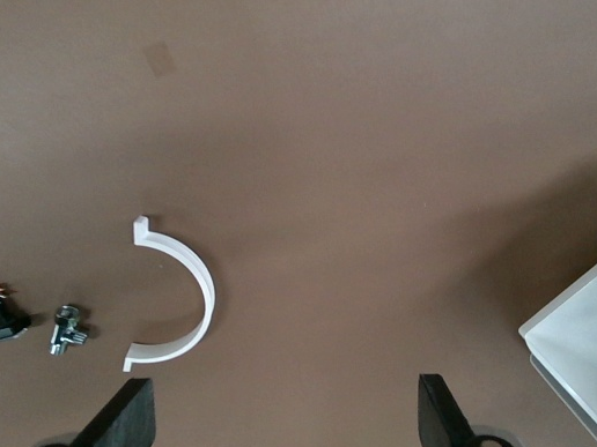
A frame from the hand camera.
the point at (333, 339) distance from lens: 555 mm
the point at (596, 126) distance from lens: 465 mm
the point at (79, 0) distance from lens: 415 mm
